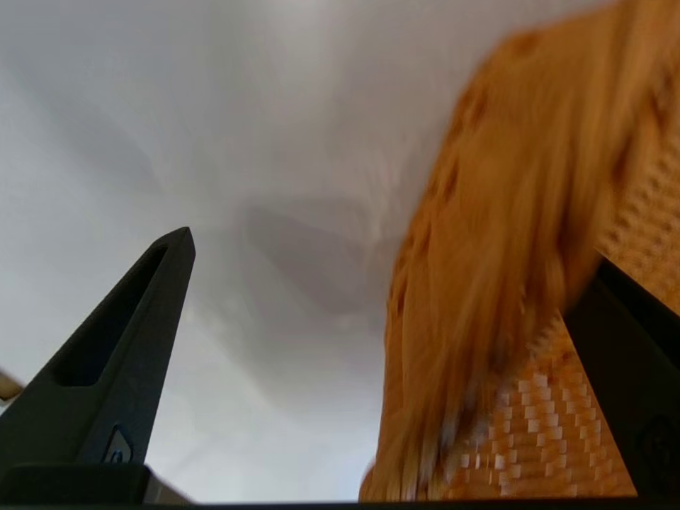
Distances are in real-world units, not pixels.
**From the spot at (143, 148), how far is the spot at (130, 97)?**
1.5 cm.

**Pick the farther one: the spot at (130, 97) or the spot at (450, 151).**
The spot at (450, 151).

**If I'm looking through this camera, how far away is the spot at (143, 148)?**
13.5 cm.

